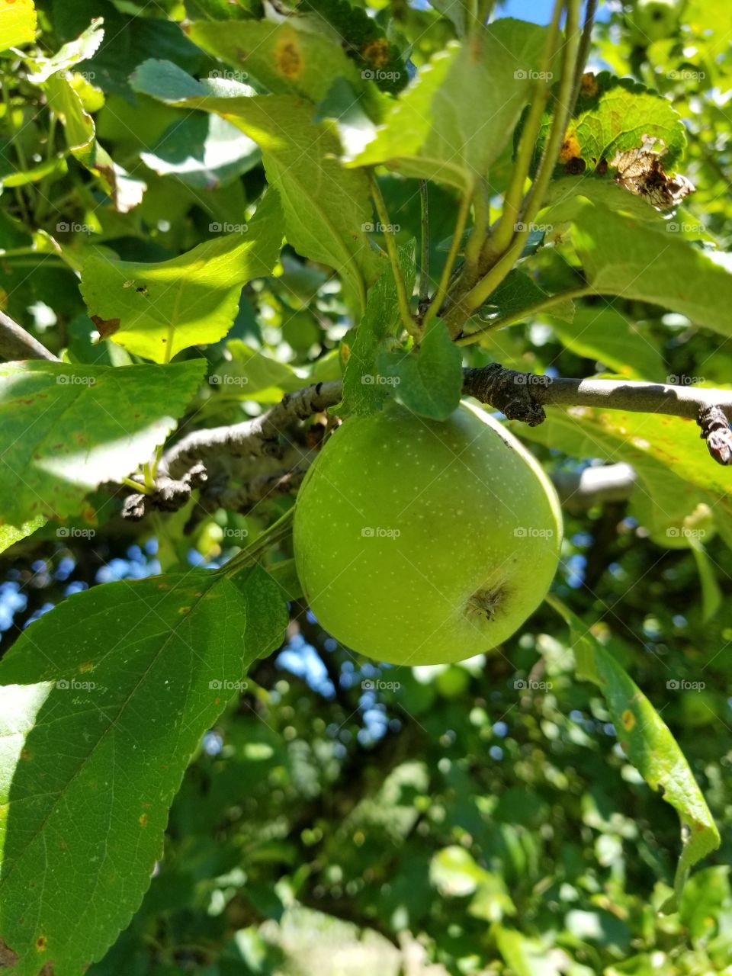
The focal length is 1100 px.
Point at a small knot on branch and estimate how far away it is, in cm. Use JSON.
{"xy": [506, 391], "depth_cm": 24.5}
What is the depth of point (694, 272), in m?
0.20
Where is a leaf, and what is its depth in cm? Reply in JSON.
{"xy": [646, 746], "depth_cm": 29.6}
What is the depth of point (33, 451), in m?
0.22
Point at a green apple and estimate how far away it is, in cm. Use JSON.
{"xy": [425, 536], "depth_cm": 24.7}
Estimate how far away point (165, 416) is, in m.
0.22
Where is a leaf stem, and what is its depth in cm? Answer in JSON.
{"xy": [393, 258], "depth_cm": 24.1}
